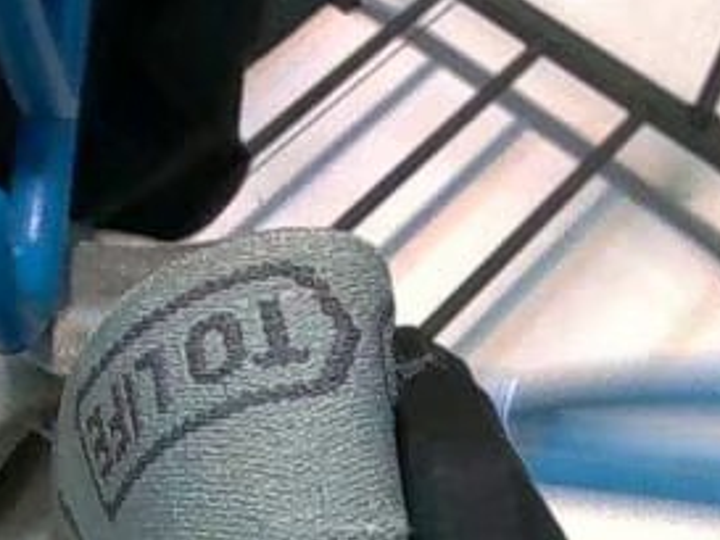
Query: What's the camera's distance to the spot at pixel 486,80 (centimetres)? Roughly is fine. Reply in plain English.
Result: It's 101 centimeters away.
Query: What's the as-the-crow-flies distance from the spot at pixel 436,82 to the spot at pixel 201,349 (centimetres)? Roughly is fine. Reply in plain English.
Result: Around 95 centimeters, point to point.
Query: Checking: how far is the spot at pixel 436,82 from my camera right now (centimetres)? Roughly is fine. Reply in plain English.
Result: The camera is 101 centimeters from the spot at pixel 436,82.
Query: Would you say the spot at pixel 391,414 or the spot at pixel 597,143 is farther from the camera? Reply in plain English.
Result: Looks like the spot at pixel 597,143.
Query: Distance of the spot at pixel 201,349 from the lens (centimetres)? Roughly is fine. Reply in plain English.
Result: 8 centimeters.
